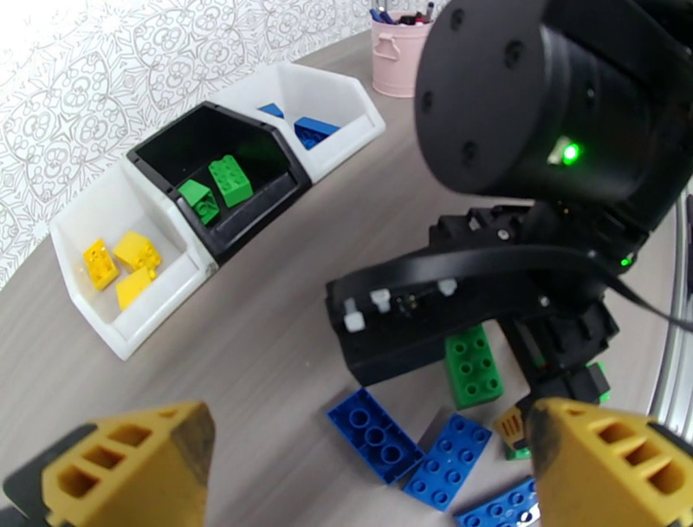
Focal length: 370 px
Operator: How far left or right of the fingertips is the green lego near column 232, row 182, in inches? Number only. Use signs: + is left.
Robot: 5.5
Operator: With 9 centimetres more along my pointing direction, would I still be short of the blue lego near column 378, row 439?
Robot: no
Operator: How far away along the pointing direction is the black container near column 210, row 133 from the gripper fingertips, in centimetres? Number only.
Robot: 36.1
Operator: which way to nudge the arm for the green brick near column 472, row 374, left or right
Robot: right
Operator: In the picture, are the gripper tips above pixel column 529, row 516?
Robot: yes
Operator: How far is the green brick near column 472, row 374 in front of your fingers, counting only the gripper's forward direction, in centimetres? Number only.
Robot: 10.7
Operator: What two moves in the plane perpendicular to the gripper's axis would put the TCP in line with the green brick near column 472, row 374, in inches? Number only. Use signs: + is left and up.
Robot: (-2.9, -3.7)
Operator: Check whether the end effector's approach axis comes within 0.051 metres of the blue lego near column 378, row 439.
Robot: no
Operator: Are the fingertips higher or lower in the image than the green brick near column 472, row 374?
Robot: lower
